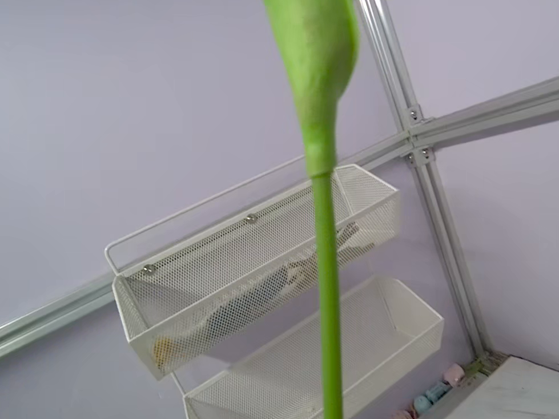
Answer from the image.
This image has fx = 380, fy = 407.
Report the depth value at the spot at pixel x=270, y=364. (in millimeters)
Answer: Approx. 534 millimeters
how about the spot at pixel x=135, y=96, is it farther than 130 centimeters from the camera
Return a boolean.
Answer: False
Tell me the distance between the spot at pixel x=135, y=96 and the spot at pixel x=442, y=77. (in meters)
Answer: Approx. 0.416 meters
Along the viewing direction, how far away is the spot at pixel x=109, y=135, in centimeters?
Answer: Approx. 50.8 centimeters
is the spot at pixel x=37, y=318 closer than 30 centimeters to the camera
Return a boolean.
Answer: False
